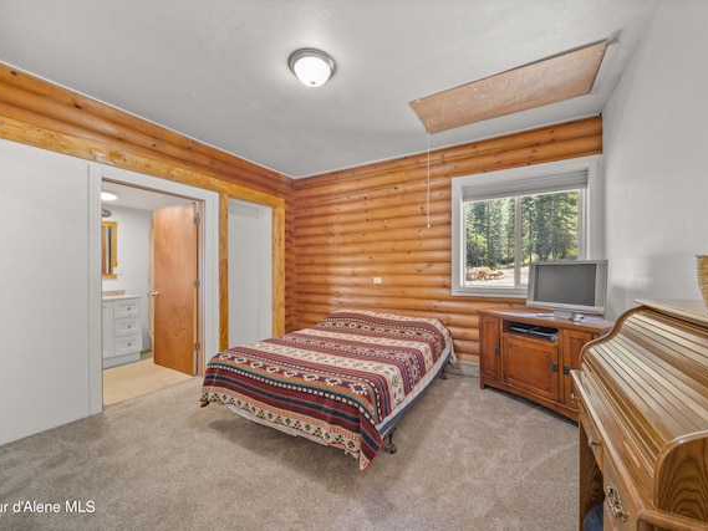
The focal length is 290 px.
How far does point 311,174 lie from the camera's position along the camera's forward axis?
4.54 metres

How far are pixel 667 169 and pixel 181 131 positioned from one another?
3.92 meters

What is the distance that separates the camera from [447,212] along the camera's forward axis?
352 centimetres

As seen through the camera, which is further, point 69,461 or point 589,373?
point 69,461

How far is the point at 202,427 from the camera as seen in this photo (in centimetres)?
236

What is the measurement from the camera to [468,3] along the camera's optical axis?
161cm

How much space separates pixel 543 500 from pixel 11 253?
12.3 ft

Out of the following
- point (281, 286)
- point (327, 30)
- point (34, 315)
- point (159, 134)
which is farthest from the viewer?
point (281, 286)

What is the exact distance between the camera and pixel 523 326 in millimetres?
2771

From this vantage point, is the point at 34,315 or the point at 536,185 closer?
the point at 34,315

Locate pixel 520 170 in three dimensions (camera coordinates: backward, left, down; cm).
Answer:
(-304, -176, -100)

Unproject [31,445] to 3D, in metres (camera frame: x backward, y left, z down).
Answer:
(-2.13, 2.23, 1.25)

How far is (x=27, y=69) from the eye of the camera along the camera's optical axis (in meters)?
2.24

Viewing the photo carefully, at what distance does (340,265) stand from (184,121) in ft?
8.05

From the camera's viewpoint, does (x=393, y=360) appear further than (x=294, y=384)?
Yes

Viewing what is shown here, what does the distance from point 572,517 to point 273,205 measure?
4.26m

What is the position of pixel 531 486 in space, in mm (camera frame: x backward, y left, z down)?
(-1635, -1014, 1261)

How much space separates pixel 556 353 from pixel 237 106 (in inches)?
137

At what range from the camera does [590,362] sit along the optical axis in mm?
1136

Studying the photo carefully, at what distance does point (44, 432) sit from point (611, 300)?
456cm

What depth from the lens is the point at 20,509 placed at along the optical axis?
5.25 ft

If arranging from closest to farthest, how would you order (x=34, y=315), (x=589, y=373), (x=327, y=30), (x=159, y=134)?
1. (x=589, y=373)
2. (x=327, y=30)
3. (x=34, y=315)
4. (x=159, y=134)

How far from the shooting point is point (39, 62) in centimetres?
216
